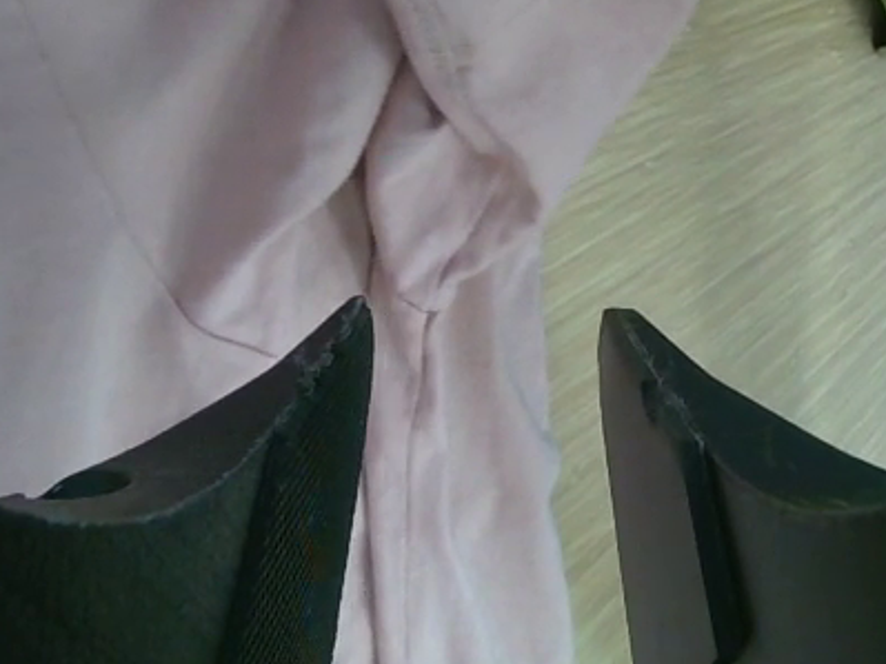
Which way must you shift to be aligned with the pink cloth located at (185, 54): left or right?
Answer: left
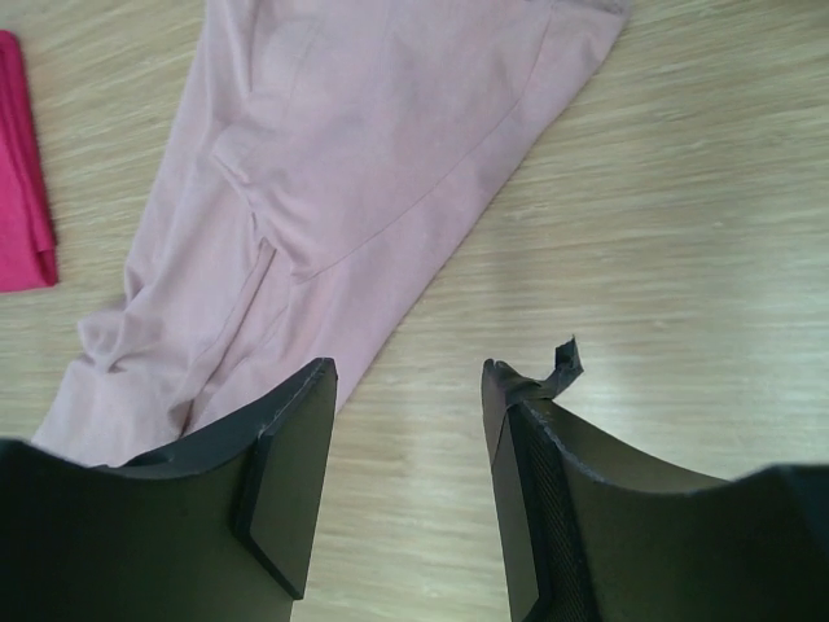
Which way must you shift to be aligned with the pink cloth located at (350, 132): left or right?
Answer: left
